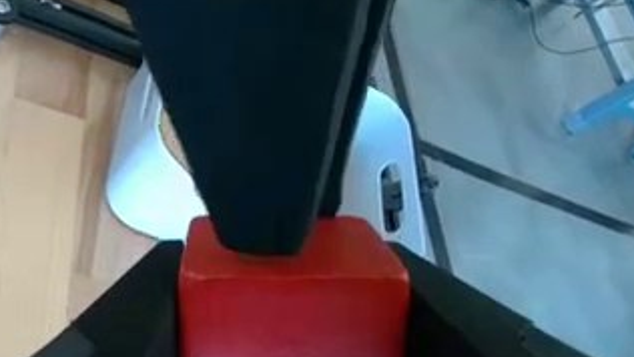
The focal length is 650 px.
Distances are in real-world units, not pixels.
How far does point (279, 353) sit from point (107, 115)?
1.182 feet

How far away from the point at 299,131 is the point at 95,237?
0.318 metres

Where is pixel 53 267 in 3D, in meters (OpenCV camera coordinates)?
(-0.145, 0.049, 0.340)

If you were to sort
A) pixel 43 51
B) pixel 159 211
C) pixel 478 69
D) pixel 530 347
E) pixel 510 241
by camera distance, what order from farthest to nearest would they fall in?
pixel 478 69
pixel 510 241
pixel 43 51
pixel 159 211
pixel 530 347

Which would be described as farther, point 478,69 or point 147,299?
point 478,69

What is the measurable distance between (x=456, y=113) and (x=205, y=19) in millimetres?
2659

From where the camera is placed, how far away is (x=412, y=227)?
0.442 metres

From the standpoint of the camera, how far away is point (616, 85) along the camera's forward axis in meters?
3.411

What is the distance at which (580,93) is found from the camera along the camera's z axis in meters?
3.588

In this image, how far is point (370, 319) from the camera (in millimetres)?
89

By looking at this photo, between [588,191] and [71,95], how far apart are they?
9.834ft

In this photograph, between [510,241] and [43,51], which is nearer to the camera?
[43,51]

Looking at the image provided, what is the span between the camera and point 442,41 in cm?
290.8

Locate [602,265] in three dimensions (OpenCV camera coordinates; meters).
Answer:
(1.114, 0.347, 2.801)

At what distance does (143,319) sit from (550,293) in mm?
2524

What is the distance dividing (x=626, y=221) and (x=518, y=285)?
3.667ft

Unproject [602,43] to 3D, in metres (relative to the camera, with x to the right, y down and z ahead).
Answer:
(1.370, -0.664, 3.436)

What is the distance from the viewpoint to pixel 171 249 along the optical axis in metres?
0.105

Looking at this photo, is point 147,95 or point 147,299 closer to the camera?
point 147,299

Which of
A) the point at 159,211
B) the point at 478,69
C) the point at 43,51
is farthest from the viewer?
the point at 478,69

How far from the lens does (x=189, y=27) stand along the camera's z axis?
68mm

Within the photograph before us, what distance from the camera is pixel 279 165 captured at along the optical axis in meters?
0.080

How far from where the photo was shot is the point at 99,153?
15.60 inches
